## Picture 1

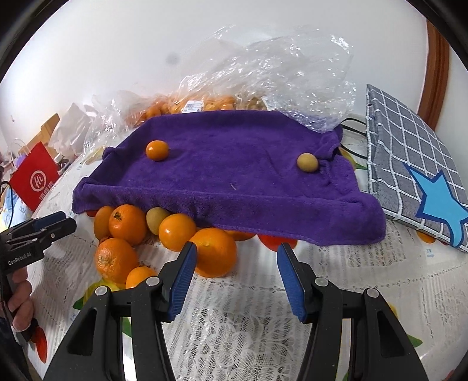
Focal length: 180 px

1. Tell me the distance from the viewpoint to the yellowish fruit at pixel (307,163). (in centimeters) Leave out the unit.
20.1
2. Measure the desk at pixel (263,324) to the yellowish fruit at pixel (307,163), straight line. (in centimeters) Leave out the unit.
17.3
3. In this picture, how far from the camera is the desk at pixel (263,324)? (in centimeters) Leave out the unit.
10.5
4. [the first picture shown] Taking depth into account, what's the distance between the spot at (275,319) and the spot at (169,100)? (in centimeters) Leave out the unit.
51.2
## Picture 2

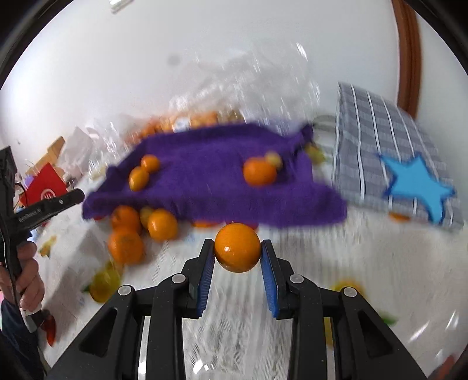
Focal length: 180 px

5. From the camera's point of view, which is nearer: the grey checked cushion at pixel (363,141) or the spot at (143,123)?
grey checked cushion at pixel (363,141)
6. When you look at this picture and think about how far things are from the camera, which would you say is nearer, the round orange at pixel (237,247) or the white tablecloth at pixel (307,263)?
round orange
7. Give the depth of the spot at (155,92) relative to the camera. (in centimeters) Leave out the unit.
45.9
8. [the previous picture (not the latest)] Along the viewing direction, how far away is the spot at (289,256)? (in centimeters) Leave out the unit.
9.9
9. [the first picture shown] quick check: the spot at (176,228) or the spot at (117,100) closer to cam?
spot at (176,228)
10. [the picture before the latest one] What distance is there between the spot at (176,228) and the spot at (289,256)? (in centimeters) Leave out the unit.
9.1
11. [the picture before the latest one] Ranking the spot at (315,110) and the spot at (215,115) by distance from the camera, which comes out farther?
spot at (215,115)
